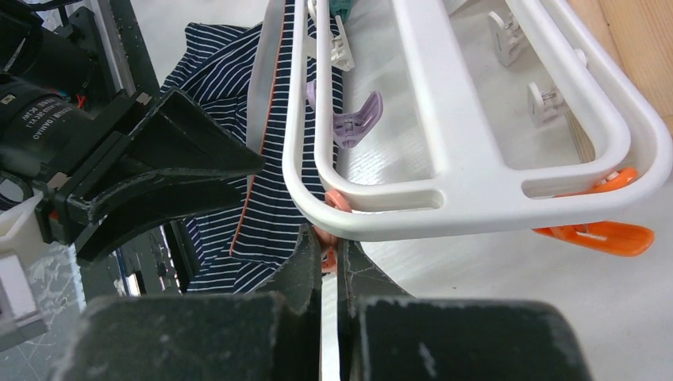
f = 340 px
distance camera point (x=367, y=148)
Answer in mm. -> 280 mm
Judging from the image, how far is point (x=577, y=348) from point (x=204, y=84)? Answer in mm. -> 362 mm
Estimate depth: point (x=577, y=348). Answer in mm. -> 31 mm
How far does the camera sit from point (x=204, y=84)? Answer in mm. -> 337 mm
Given point (x=69, y=130) and point (x=65, y=197), return the one farther from the camera. -> point (x=69, y=130)
camera to point (x=407, y=206) distance pls
Answer in mm. -> 124 mm
Is it more than 450 mm from the camera to point (x=648, y=209)? (yes/no) -> no
Based on this photo, what's the distance between point (x=407, y=206) and point (x=69, y=130)? Answer in mm. -> 203 mm
